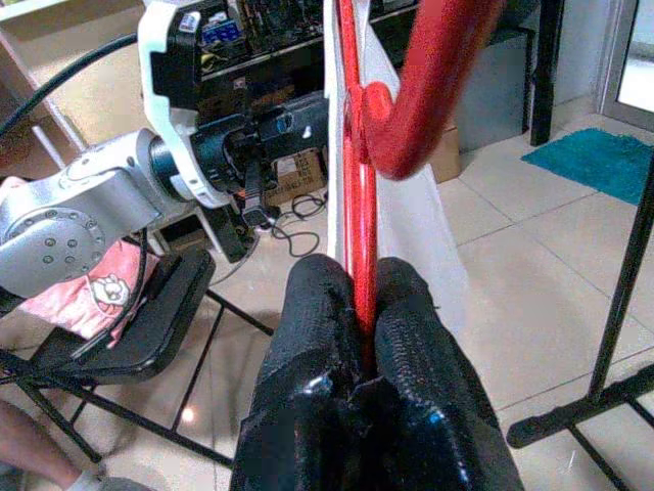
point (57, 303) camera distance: 85.5cm.
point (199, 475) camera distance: 102.3cm.
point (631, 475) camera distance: 75.6cm.
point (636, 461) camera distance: 76.8cm.
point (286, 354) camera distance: 6.5cm.
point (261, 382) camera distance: 6.4cm.
